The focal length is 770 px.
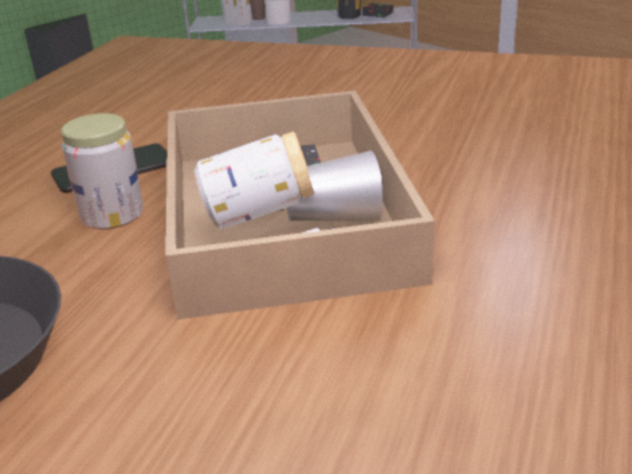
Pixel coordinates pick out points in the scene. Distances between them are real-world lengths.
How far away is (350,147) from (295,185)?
1.026 ft

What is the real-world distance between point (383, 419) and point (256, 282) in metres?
0.198

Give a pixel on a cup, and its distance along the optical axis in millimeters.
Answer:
(342, 191), 848 millimeters

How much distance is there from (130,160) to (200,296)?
0.240 metres

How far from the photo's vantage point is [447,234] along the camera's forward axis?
0.869m

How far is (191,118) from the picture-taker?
3.424 ft

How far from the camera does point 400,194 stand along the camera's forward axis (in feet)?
2.743

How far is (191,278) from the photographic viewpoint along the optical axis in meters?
0.735

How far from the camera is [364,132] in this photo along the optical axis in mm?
997

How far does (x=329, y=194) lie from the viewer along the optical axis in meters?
0.849

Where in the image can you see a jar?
(254,180)

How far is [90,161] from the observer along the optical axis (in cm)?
87.0

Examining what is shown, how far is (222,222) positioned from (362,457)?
30.6 centimetres

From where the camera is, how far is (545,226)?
2.863 ft

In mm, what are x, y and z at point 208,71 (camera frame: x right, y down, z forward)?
(-199, -306, 1418)

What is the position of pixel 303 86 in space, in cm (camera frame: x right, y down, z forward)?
(-2.1, -25.8, 131.9)
